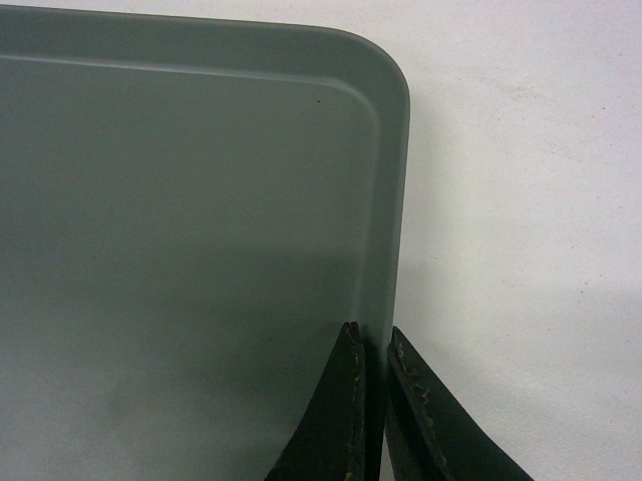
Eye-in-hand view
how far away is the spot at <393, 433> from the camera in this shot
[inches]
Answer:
3.1 inches
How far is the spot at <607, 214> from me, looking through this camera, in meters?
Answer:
0.131 meters
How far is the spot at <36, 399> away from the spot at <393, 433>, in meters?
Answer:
0.086 meters
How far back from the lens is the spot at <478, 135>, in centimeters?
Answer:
14.4 centimeters
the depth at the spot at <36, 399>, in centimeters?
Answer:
9.7 centimeters
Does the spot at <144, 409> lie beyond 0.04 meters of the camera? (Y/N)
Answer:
Y
